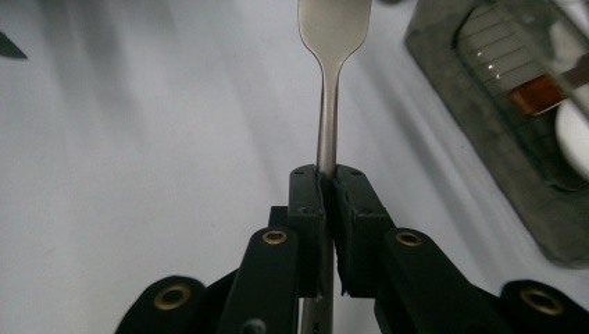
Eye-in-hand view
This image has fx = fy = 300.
Based on this photo, what's the distance between the spot at <21, 17> and the fork at <331, 84>?
1: 72 cm
2: 25 cm
3: 42 cm
=> 2
Based on this photo, what's the distance between the spot at <586, 127> and the spot at <189, 164>?
1: 147 cm
2: 20 cm
3: 39 cm
4: 76 cm
=> 2
Based on this photo, what's the distance between the spot at <82, 181> and the spot at <378, 43>?
1: 5 cm
2: 12 cm
3: 19 cm
4: 8 cm
=> 3
Based on this photo, what's the distance between the spot at <432, 107> and the spot at <115, 174>?
1: 9 cm
2: 18 cm
=> 2
Which is nearer to the camera, would you say: the fork at <331, 84> or the spot at <432, 107>?
1: the fork at <331, 84>
2: the spot at <432, 107>
=> 1
